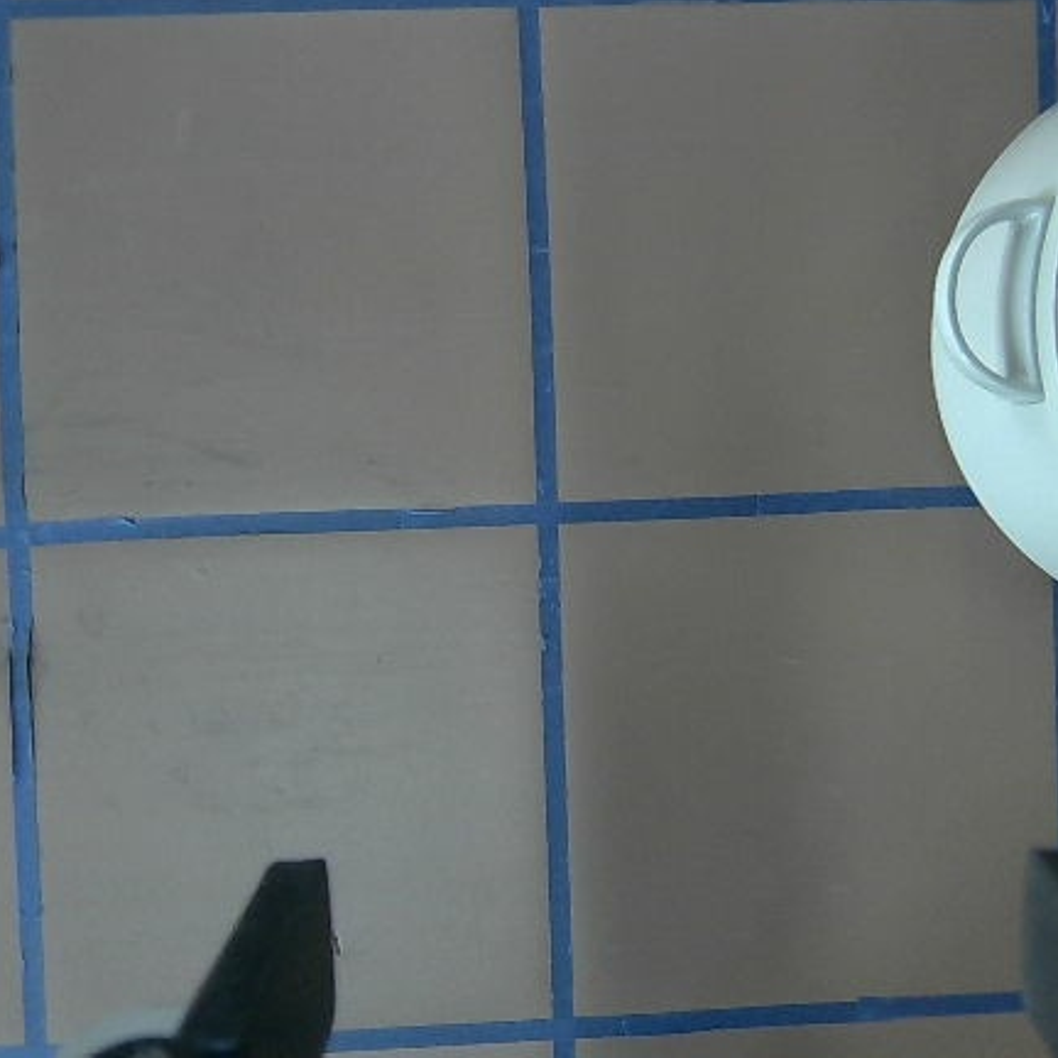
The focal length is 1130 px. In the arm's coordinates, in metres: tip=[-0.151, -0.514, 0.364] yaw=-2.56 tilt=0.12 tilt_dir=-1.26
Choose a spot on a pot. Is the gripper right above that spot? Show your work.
Pot: pixel (1015, 473)
Going straight down, the gripper lands at: (583, 607)
Offset right in the image ≈ 0.167 m
Offset up in the image ≈ 0.058 m
Image right, in the arm's axes = (cos(yaw), sin(yaw)) = (cos(-2.56), sin(-2.56)) = (-0.836, -0.549)
Image up, in the arm's axes = (-sin(yaw), cos(yaw)) = (0.549, -0.836)
Move = offset right · image right + offset up · image up = 0.167 · (-0.836, -0.549) + 0.058 · (0.549, -0.836) = (-0.108, -0.140) m
Target = tip + move = (-0.151, -0.514) + (-0.108, -0.140) = (-0.259, -0.654) m
Distance to move = √((-0.108)² + (-0.140)²) = 0.177 m
Lined up (within 0.02 m)? 0.177 ≥ 0.02, so no
